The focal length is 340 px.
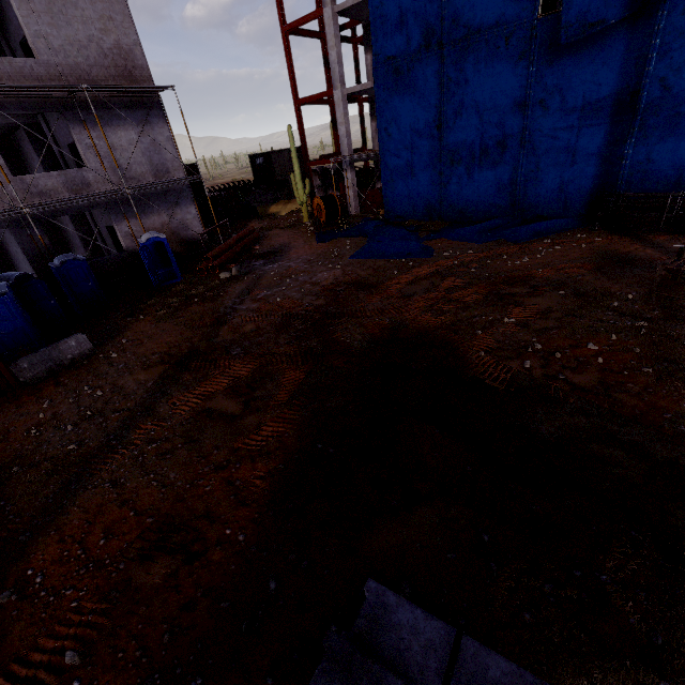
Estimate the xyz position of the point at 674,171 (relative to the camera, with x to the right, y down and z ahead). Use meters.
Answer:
(13.23, -6.80, 13.63)

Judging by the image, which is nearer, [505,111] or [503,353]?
[503,353]

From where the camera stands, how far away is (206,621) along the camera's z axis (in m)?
4.20

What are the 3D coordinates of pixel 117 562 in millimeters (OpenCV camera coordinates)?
(-3294, 3216, 5008)

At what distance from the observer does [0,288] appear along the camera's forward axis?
1127cm

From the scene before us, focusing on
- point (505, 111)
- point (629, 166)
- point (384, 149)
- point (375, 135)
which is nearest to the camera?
point (629, 166)

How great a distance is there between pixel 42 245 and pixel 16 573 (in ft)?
51.0

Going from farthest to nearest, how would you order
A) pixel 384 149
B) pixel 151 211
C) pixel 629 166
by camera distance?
pixel 384 149 → pixel 151 211 → pixel 629 166

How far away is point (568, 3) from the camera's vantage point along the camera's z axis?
42.4ft

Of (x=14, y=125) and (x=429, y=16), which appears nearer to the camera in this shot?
(x=429, y=16)

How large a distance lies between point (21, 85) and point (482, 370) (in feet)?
61.7

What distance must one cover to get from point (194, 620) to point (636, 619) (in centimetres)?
494

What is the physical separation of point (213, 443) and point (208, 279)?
11.8 metres

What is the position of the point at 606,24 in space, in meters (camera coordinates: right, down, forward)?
(9.70, -11.71, 12.59)

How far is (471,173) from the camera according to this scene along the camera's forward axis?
18.1m

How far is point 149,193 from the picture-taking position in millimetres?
18312

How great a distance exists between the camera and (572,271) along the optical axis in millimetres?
11453

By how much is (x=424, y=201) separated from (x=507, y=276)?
417 inches

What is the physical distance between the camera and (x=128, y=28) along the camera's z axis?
1617cm

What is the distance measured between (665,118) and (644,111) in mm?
739

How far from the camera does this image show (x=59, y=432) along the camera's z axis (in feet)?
25.8

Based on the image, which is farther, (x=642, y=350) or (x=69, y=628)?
(x=642, y=350)

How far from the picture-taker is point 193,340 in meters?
11.3
